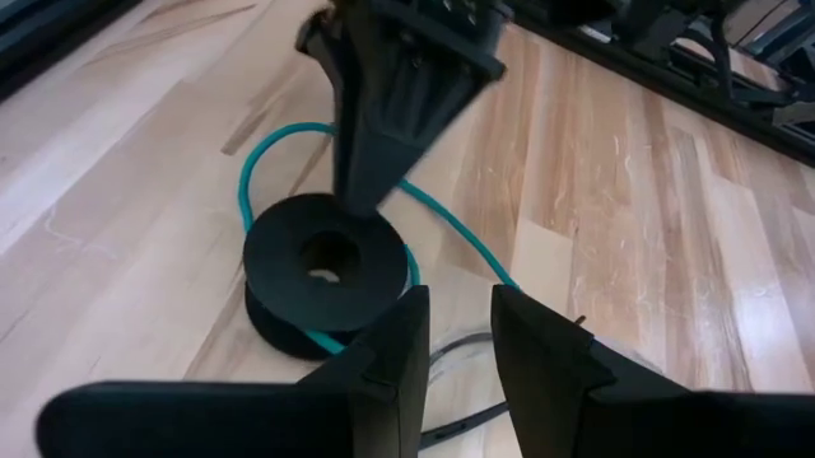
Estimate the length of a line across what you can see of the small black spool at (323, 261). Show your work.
Actual span ≈ 7.2 cm
Edge pixels: (252, 323), (378, 215)
Apparent span = √((378 − 252)² + (323 − 215)²) = 166 px
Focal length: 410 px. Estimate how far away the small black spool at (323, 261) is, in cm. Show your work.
Distance from the camera = focal length × actual span / apparent span = 410 × 7.2 / 166 = 17.8 cm
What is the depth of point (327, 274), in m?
0.192
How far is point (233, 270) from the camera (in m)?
0.191
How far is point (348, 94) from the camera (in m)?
0.178
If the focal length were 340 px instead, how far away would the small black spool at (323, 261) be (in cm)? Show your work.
Distance from the camera = focal length × actual span / apparent span = 340 × 7.2 / 166 = 14.7 cm
